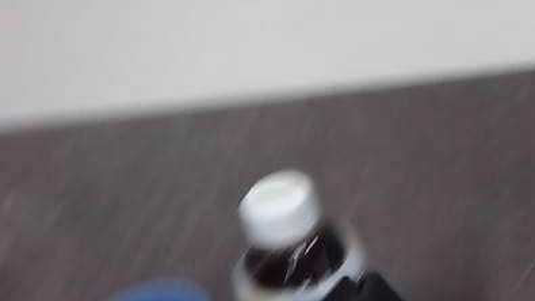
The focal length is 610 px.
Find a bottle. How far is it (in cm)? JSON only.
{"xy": [300, 252], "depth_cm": 26.5}
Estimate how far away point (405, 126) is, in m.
0.67
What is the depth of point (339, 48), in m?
0.76
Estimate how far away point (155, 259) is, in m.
0.56
